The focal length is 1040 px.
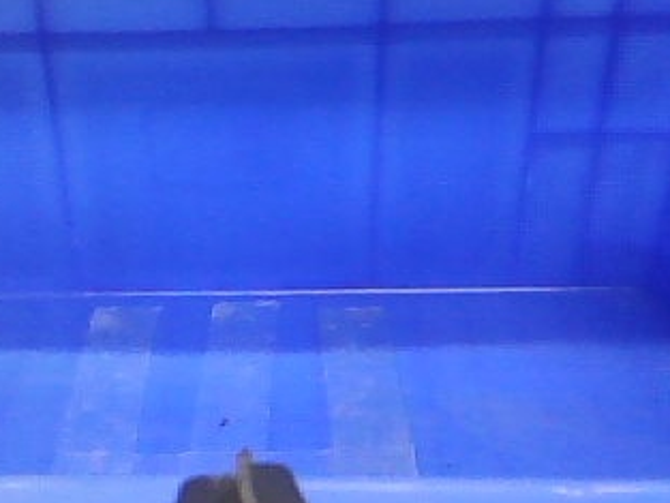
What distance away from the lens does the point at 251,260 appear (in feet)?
1.520

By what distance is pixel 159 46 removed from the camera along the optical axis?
0.415 meters

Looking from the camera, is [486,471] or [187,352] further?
[187,352]

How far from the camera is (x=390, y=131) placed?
43.9 centimetres

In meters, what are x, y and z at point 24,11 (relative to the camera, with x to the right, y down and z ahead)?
(-0.122, -0.095, 0.406)

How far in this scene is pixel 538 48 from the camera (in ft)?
1.396

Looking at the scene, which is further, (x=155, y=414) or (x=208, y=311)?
(x=208, y=311)

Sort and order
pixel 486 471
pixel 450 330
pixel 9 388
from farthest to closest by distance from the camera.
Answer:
pixel 450 330 > pixel 9 388 > pixel 486 471

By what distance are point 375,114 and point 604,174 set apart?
0.329 feet

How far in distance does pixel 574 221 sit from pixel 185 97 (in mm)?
175

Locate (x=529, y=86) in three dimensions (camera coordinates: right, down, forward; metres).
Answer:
(0.078, -0.066, 0.433)

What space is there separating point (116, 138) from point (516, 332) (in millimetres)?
187

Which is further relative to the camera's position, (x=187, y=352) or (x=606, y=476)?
(x=187, y=352)

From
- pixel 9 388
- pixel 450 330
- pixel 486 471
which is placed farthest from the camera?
pixel 450 330

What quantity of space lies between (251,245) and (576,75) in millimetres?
151

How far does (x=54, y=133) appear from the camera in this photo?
43.1 cm

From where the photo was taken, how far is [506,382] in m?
0.424

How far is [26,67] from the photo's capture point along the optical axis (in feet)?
1.368

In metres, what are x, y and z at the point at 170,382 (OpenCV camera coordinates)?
(-0.066, 0.053, 0.418)

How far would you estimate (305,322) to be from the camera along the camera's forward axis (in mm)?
453

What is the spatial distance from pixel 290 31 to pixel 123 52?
0.067m

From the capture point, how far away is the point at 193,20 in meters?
0.411

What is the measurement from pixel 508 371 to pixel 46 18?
23.2 cm
